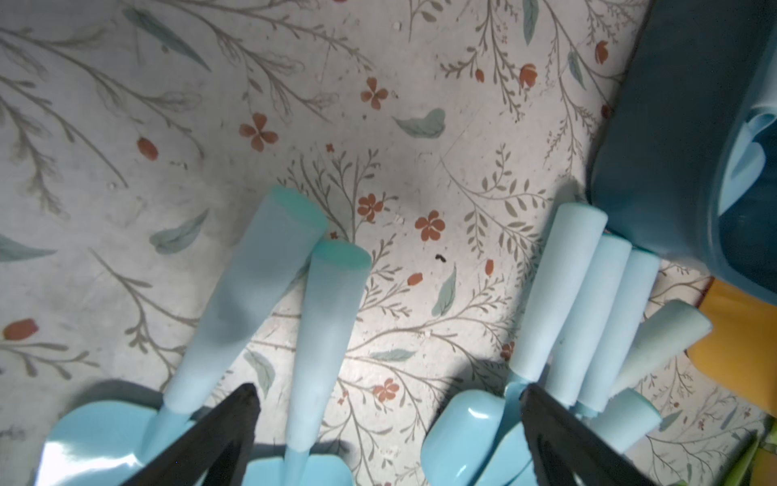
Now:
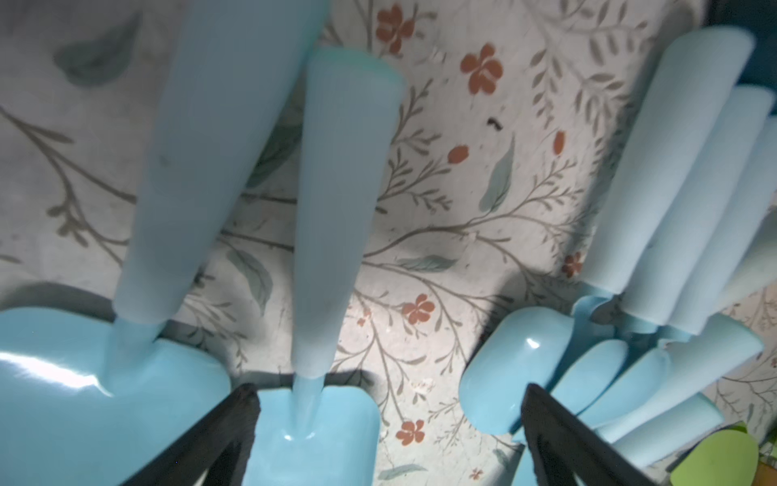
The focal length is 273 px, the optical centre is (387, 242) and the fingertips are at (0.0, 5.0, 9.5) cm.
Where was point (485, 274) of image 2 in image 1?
[439, 361]
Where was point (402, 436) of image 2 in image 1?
out of view
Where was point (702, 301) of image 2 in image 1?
[601, 386]
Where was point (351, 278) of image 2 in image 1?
[333, 373]
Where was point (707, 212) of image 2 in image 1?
[595, 321]
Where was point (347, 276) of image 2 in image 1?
[330, 373]
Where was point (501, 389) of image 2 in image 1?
[453, 454]
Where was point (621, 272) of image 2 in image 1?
[536, 364]
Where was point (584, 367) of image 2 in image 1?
[514, 439]
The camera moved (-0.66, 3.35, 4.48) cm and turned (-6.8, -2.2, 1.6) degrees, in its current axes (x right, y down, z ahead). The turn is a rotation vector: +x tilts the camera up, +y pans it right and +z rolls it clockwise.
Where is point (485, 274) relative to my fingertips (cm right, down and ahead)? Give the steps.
Same point in image 1: (439, 361)
Lens distortion: small, but non-square pixels can throw off triangulation
Estimated depth ≈ 13.2 cm
Right of the camera = (x − centre x) × depth ÷ focal length = (485 − 387) × 13.2 ÷ 273 = 4.7 cm
Down from the camera = (y − centre y) × depth ÷ focal length = (274 − 242) × 13.2 ÷ 273 = 1.5 cm
Offset = (right, down, depth) − fingertips = (4.7, 1.5, 13.2) − (0.0, 5.0, 9.5) = (4.7, -3.5, 3.7) cm
Between the fingers? no
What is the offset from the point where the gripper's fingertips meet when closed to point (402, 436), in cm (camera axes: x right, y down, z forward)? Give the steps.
Same point in image 1: out of view, so can't triangulate
Estimated depth ≈ 15.1 cm
Right of the camera ≈ 0.8 cm
Down from the camera ≈ 10.1 cm
Offset = (right, down, depth) − fingertips = (0.8, 10.1, 15.1) − (0.0, 5.0, 9.5) = (0.8, 5.1, 5.6) cm
Between the fingers? no
